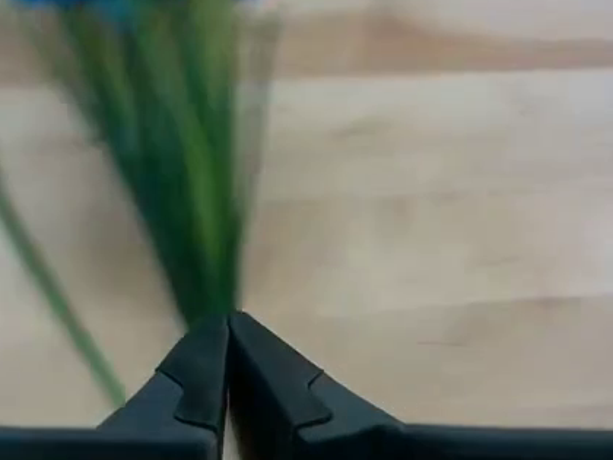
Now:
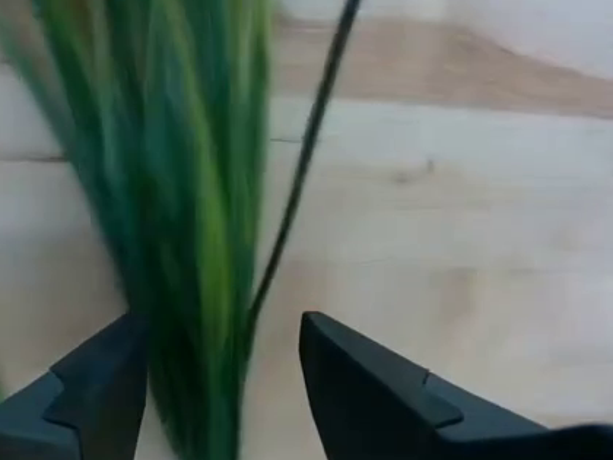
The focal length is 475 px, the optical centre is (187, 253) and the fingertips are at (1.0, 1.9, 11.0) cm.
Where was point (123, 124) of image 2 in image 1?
[139, 116]
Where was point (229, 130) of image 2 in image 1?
[207, 110]
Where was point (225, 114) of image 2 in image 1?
[203, 99]
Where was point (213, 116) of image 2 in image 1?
[195, 100]
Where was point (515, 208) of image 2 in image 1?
[440, 146]
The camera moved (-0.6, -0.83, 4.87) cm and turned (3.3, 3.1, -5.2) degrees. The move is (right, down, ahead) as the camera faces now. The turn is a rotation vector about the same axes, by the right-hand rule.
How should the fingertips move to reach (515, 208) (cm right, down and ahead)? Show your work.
In image 1: (440, 146)
Lens distortion: small
With the camera's turn undone = (440, 146) rotated by (-3.3, -3.1, 5.2) degrees = (413, 198)
Shift in x = 413 - 515 = -102 px
Pixels from centre = 413 - 187 = 226 px
Depth = (focal length × move right - pixels from centre × move ahead) / shift = (475 × (-0.6) - 226 × 4.87) / (-102) = (-285 - 1100.62) / (-102) = -1385.62 / (-102) = 13.6 cm
Right of the camera ≈ 9.6 cm
Down from the camera ≈ -1.3 cm
Offset = (right, down, depth) - fingertips = (9.6, -1.3, 13.6) - (1.0, 1.9, 11.0) = (8.6, -3.2, 2.6) cm
Would the fingertips close on that exact spot? no
